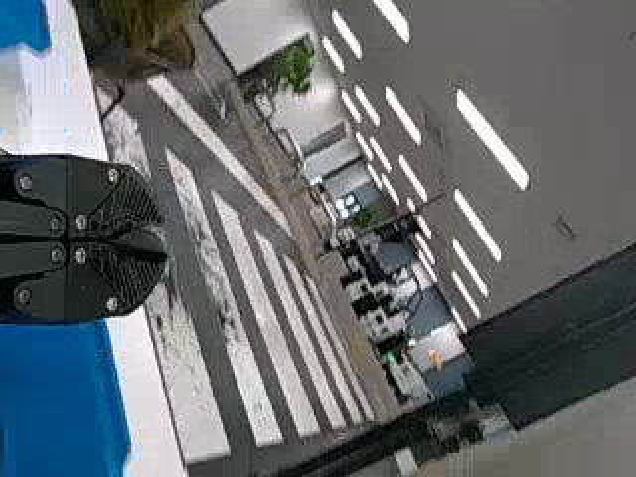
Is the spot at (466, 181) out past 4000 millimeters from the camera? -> yes
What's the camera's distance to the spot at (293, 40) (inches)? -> Roughly 289.3 inches.
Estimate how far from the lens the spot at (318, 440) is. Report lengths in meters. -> About 3.368 meters from the camera.
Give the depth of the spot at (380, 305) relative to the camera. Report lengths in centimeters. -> About 950.1 centimeters from the camera.
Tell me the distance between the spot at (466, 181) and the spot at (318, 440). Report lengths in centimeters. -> That's roughly 418.1 centimeters.
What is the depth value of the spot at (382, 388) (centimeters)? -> Somewhere near 694.0 centimeters.
